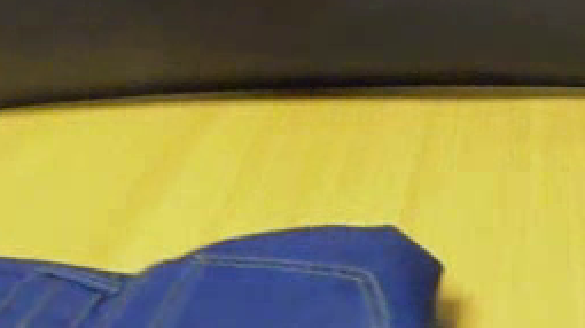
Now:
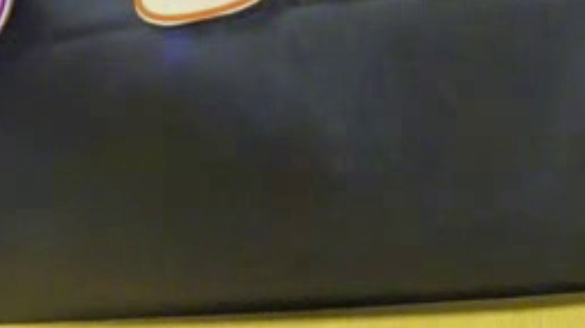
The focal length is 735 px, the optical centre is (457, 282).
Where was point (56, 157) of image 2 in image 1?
out of view
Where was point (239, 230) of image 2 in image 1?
[141, 15]
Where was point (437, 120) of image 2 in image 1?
out of view
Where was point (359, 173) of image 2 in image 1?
out of view
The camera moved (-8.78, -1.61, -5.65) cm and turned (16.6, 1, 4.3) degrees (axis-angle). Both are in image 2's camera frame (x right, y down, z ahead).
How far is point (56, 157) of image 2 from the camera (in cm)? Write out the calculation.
In image 1: out of view, so can't triangulate
Estimated depth ≈ 56.4 cm
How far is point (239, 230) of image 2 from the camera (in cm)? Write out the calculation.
In image 1: (141, 15)
Lens distortion: too large to triangulate
Estimated depth ≈ 62.1 cm
